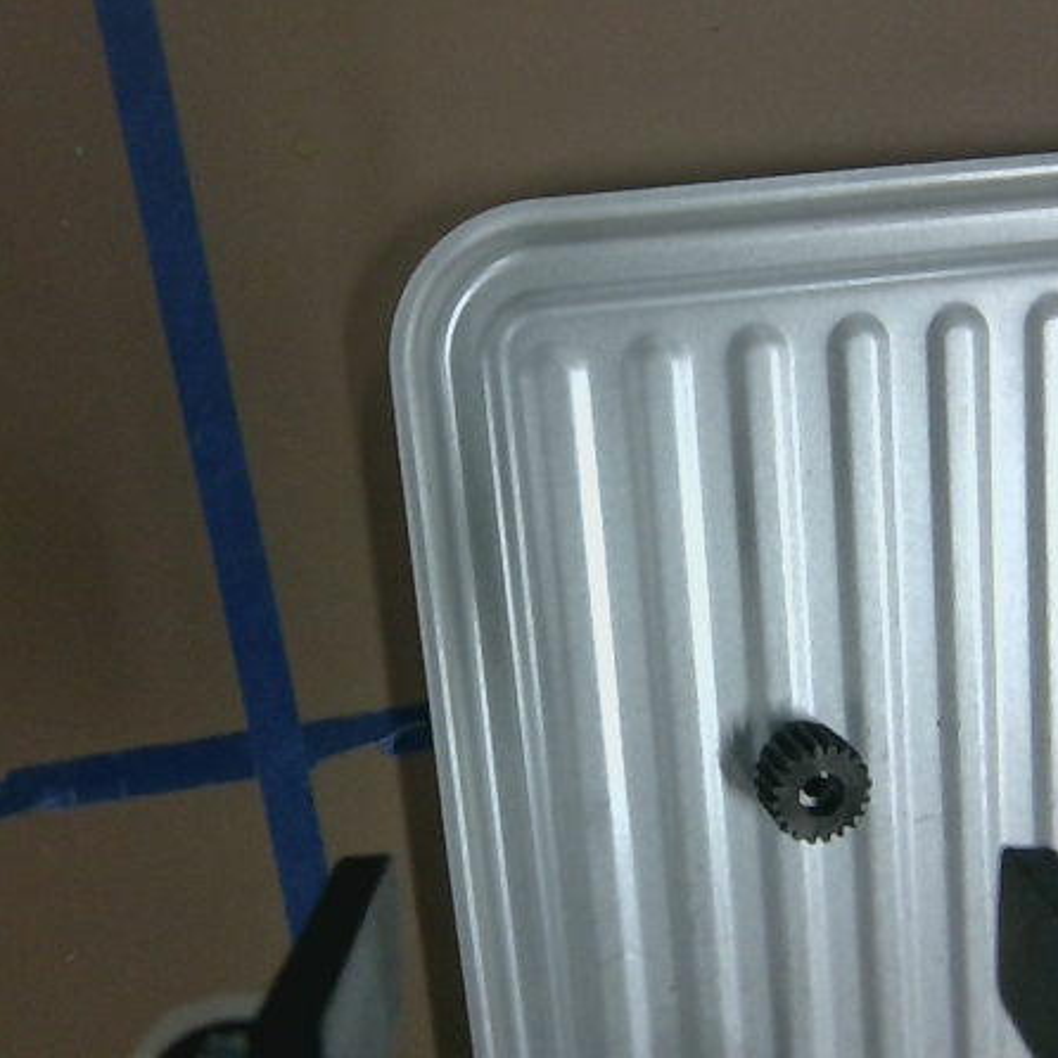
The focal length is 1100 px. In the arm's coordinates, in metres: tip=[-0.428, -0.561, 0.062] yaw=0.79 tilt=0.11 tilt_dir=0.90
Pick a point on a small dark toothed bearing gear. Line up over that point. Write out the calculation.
Small dark toothed bearing gear: pixel (812, 784)
Spot straight below the gripper: (633, 737)
Error right in the picture ≈ 0.036 m
Error up in the picture ≈ -0.009 m
Picture right, in the arm's axes = (cos(yaw), sin(yaw)) = (cos(0.79), sin(0.79)) = (0.704, 0.710)
Picture up, in the arm's axes = (-sin(yaw), cos(yaw)) = (-0.710, 0.704)
Move = error right × picture right + error up × picture up = 0.036 × (0.704, 0.710) + (-0.009) × (-0.710, 0.704) = (0.032, 0.019) m
Target = tip + move = (-0.428, -0.561) + (0.032, 0.019) = (-0.396, -0.542) m
Length of the move = √(0.032² + 0.019²) = 0.037 m
Lined up before moving (within 0.02 m)? 0.037 ≥ 0.02, so no
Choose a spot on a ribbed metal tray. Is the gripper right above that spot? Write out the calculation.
Ribbed metal tray: pixel (933, 463)
Spot straight below the gripper: (633, 737)
Error right in the picture ≈ 0.062 m
Error up in the picture ≈ 0.055 m
Picture right, in the arm's axes = (cos(yaw), sin(yaw)) = (cos(0.79), sin(0.79)) = (0.704, 0.710)
Picture up, in the arm's axes = (-sin(yaw), cos(yaw)) = (-0.710, 0.704)
Move = error right × picture right + error up × picture up = 0.062 × (0.704, 0.710) + 0.055 × (-0.710, 0.704) = (0.005, 0.083) m
Target = tip + move = (-0.428, -0.561) + (0.005, 0.083) = (-0.423, -0.478) m
Length of the move = √(0.005² + 0.083²) = 0.083 m
Lined up (within 0.02 m)? 0.083 ≥ 0.02, so no
